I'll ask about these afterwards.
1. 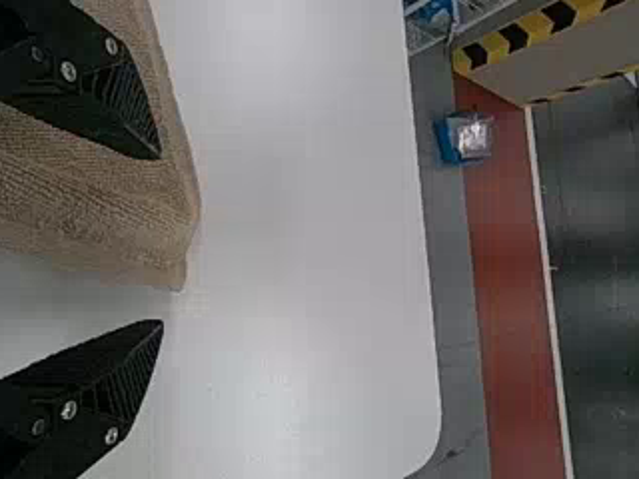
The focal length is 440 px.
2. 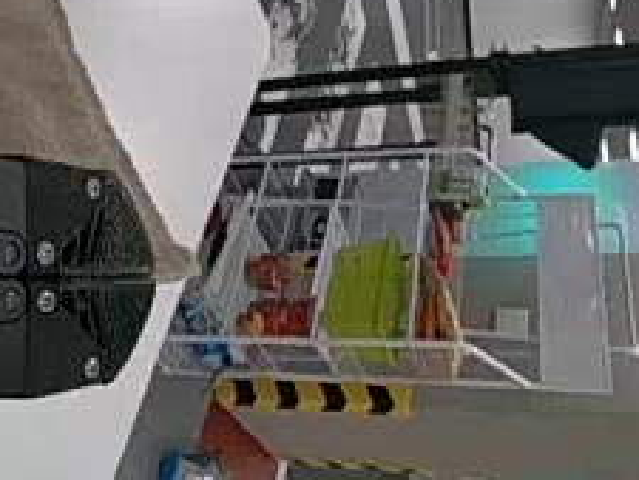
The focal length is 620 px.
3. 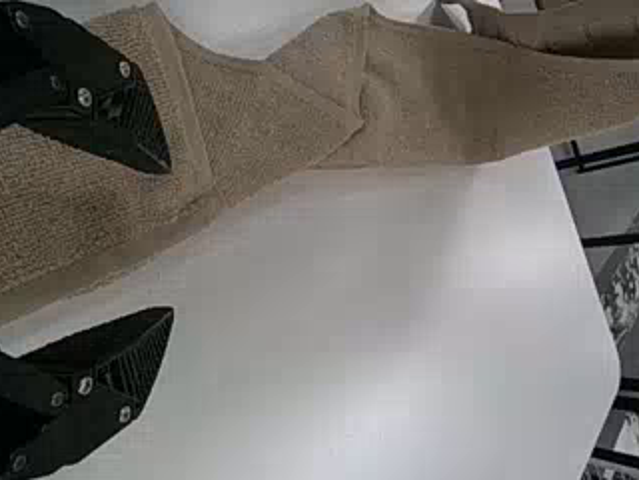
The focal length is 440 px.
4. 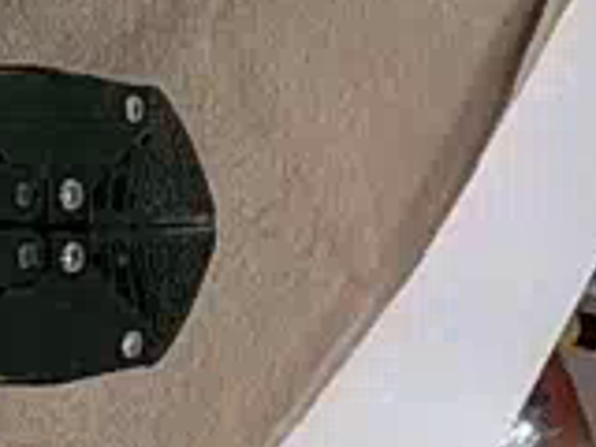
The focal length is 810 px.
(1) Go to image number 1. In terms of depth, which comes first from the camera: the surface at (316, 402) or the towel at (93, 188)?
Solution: The towel at (93, 188).
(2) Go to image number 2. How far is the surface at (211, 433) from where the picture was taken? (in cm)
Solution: 248.1 cm.
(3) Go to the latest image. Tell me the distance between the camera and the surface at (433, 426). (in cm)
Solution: 44.9 cm.
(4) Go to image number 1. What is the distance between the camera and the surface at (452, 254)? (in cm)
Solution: 190.9 cm.
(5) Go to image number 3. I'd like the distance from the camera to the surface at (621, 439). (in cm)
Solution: 248.7 cm.
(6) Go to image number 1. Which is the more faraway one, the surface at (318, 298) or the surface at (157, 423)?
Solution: The surface at (318, 298).
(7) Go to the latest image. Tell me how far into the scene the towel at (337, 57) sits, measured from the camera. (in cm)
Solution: 33.4 cm.
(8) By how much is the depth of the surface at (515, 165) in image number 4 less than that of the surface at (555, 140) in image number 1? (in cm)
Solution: 255.7 cm.
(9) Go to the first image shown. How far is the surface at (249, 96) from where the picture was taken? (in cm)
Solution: 28.3 cm.
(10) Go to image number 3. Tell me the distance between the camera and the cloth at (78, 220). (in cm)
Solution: 20.8 cm.
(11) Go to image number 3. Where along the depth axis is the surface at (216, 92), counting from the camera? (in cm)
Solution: 25.4 cm.
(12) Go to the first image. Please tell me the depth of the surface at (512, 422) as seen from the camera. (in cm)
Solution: 206.7 cm.
